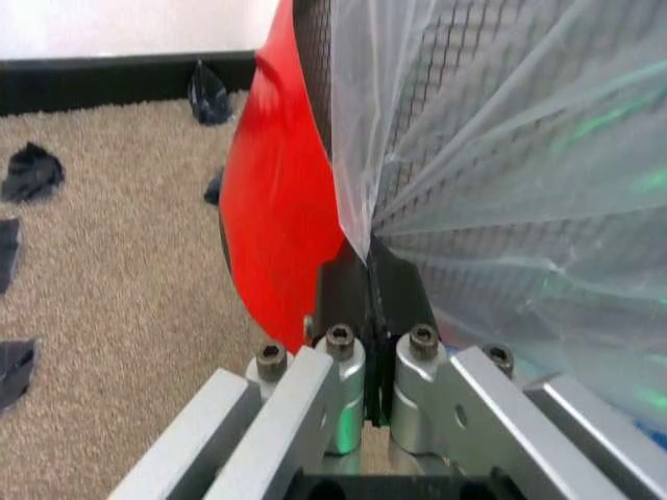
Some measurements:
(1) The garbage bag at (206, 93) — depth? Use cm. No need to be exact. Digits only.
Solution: 45
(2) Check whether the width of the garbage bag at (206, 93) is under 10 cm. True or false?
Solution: true
